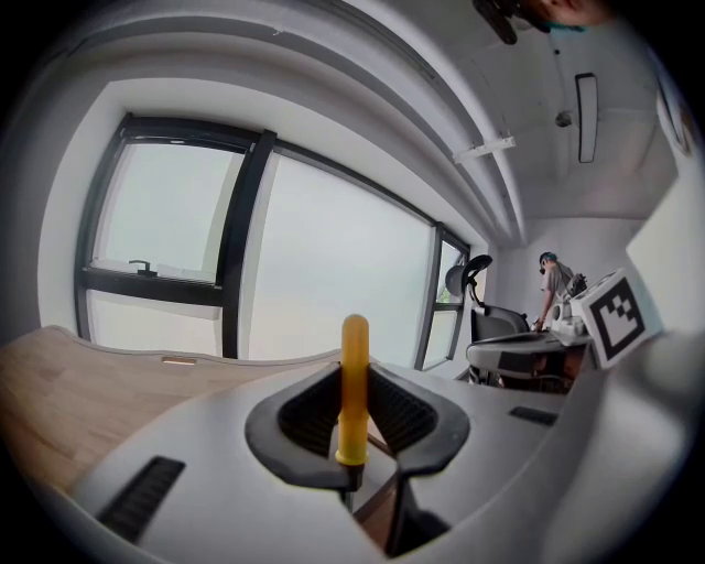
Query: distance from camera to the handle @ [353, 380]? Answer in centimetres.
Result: 9.8 cm.
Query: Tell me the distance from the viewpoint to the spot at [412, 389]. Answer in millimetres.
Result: 65 mm.
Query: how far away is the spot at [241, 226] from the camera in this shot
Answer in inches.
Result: 26.7 in.
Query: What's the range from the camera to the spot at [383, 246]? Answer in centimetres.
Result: 130.5 cm.
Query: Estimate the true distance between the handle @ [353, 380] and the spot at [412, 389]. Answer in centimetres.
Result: 4.5 cm.
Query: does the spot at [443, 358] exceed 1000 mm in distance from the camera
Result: Yep.
